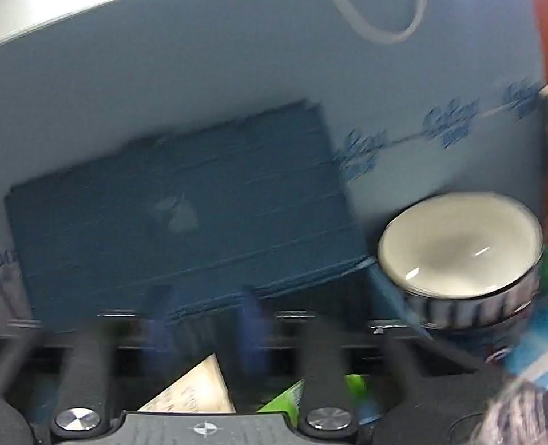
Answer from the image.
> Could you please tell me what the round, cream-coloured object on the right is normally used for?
Holding food
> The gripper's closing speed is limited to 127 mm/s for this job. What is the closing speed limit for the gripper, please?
127 mm/s
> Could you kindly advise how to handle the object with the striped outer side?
Grip it gently by the rim and keep it level so it doesn't drop or chip.
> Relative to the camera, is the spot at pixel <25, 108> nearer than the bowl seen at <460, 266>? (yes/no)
yes
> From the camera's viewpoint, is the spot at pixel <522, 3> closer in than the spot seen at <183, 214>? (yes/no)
no
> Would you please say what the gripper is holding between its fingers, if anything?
Nothing that can be seen
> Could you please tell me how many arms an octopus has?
Eight
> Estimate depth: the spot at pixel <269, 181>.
23.8cm
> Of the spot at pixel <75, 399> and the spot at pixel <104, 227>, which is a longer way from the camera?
the spot at pixel <104, 227>
